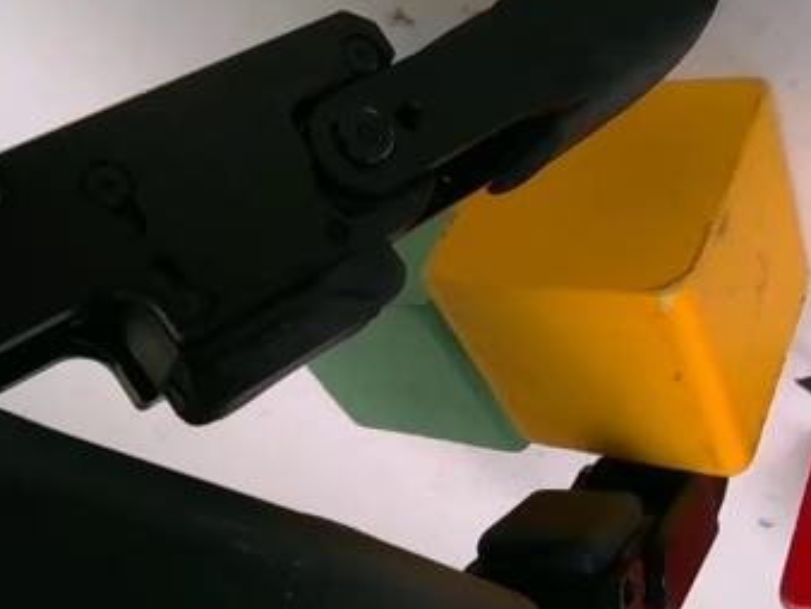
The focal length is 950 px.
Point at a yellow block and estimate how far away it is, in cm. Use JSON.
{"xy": [622, 296], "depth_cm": 13.5}
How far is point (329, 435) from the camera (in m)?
0.382
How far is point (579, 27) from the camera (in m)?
0.103
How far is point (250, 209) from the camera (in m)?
0.084
